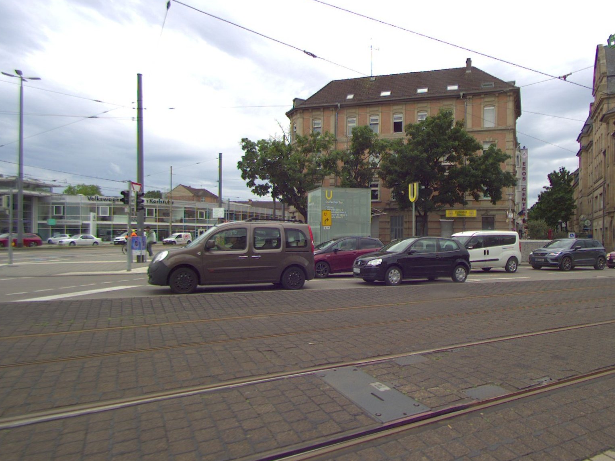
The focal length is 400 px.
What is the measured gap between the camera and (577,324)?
600 centimetres

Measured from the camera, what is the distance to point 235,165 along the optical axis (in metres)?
36.8

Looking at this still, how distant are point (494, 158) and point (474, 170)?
6.46 ft

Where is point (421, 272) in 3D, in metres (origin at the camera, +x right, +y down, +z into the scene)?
(3.48, 1.23, 11.81)

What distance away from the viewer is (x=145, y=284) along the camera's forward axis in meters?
11.0

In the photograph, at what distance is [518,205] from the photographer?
45681 mm

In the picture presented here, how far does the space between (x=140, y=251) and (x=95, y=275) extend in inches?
258

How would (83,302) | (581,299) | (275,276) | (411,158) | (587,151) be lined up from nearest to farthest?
(83,302), (581,299), (275,276), (411,158), (587,151)

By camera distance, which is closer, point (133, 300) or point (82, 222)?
point (133, 300)

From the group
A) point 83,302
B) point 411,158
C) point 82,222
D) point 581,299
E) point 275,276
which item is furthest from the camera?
point 82,222

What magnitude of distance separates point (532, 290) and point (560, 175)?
64.7m

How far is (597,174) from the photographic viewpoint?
163 ft

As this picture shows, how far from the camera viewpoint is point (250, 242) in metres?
10.1

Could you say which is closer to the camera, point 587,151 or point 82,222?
point 587,151

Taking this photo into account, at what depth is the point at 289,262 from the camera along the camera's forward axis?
1056 cm

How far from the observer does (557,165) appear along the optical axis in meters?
61.7

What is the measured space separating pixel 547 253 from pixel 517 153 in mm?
32207

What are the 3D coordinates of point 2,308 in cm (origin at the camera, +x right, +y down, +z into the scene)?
(-515, 127, 712)

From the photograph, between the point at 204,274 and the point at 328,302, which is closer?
the point at 328,302

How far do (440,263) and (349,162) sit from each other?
26331 millimetres

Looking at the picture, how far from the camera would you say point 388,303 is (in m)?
7.98

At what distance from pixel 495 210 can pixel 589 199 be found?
92.7 ft

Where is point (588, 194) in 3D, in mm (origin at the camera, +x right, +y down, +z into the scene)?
(41989, -5120, 56015)
